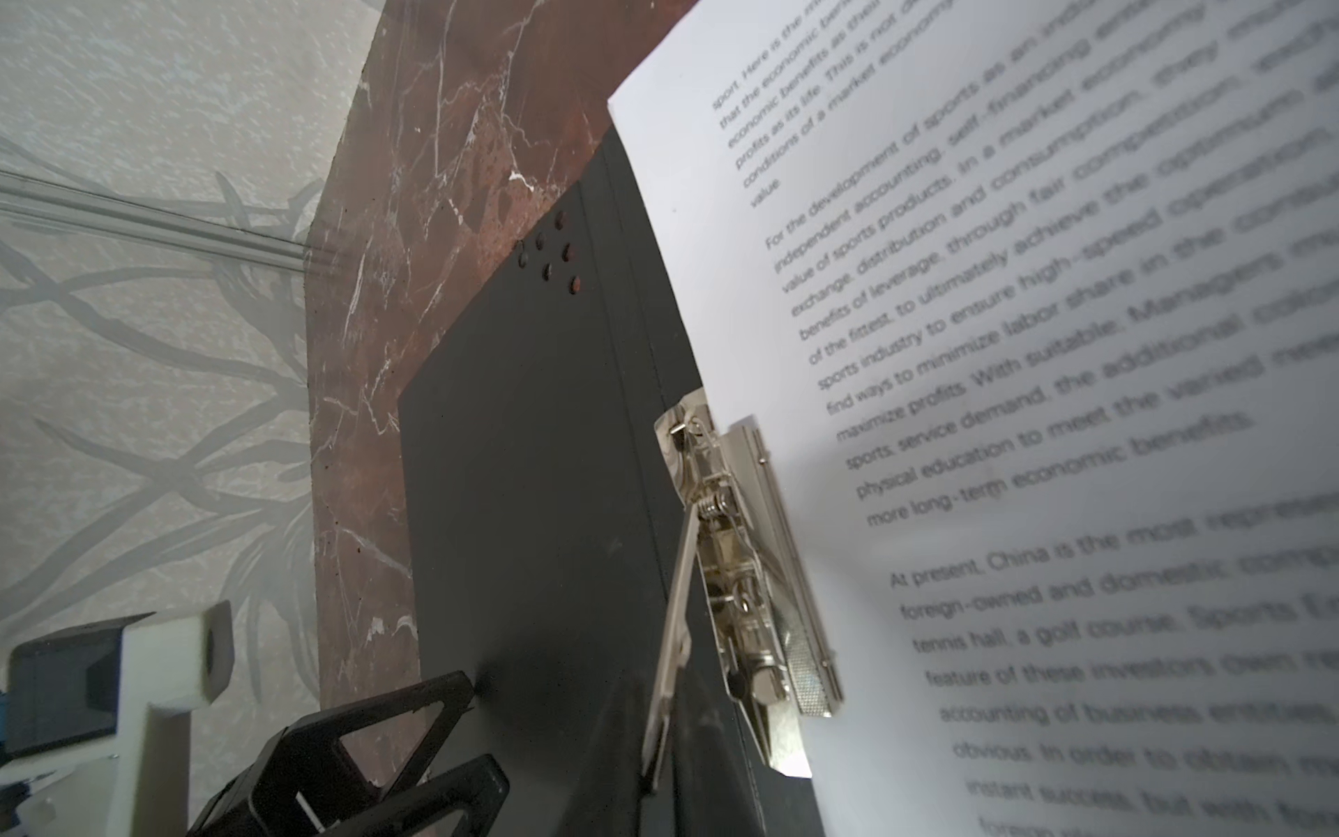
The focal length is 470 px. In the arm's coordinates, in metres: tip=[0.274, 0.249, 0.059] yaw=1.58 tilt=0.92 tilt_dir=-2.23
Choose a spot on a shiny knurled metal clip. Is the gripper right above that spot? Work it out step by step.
Shiny knurled metal clip: pixel (774, 652)
Going straight down, the gripper lands at: (760, 635)
Error right in the picture ≈ 0.004 m
Error up in the picture ≈ -0.003 m
Picture right, in the arm's axes = (cos(yaw), sin(yaw)) = (cos(1.58), sin(1.58)) = (-0.009, 1.000)
Picture up, in the arm's axes = (-sin(yaw), cos(yaw)) = (-1.000, -0.009)
Move = error right · picture right + error up · picture up = 0.004 · (-0.009, 1.000) + (-0.003) · (-1.000, -0.009) = (0.003, 0.004) m
Target = tip + move = (0.274, 0.249) + (0.003, 0.004) = (0.277, 0.253) m
Distance to move = √(0.003² + 0.004²) = 0.005 m
Lined up (within 0.02 m)? 0.005 < 0.02, so yes
